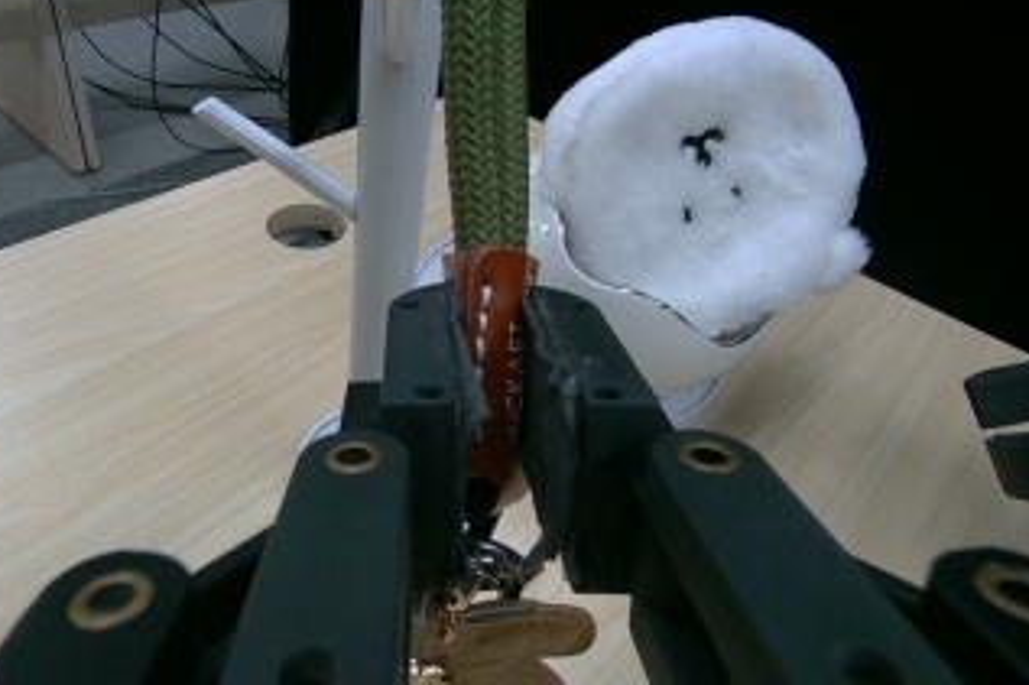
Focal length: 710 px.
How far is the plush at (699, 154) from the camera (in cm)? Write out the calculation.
True span: about 12.3 cm
Endpoints: (646, 40), (771, 311)
Span in the image = sqrt((771 - 646)^2 + (311 - 40)^2) = 298 px
Depth = focal length * true span / span in the image = 710 * 12.3 / 298 = 29.3 cm
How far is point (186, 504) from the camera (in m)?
0.274
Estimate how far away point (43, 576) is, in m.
0.246
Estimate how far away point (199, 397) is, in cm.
31.7
